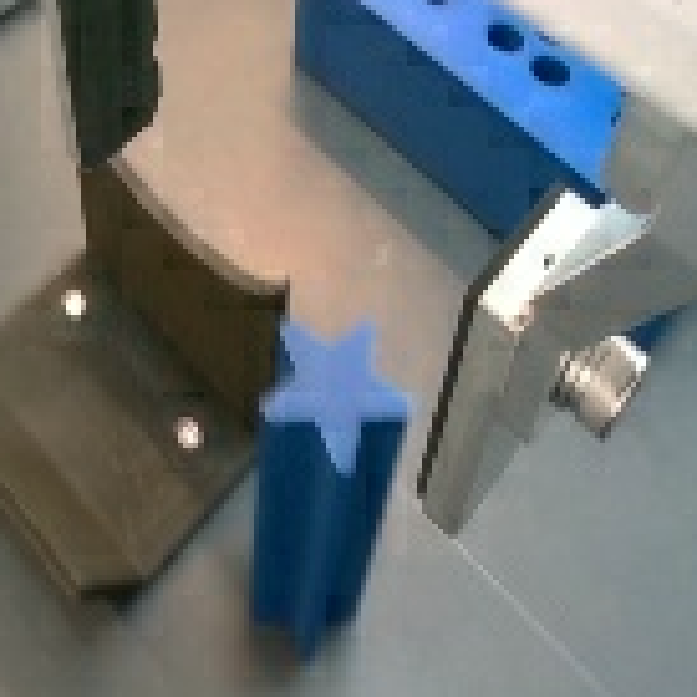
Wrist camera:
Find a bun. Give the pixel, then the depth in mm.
I'd need a view that shows the bun, and this one doesn't.
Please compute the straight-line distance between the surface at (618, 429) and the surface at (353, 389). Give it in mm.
Around 180 mm
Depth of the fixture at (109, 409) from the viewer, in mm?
Around 329 mm
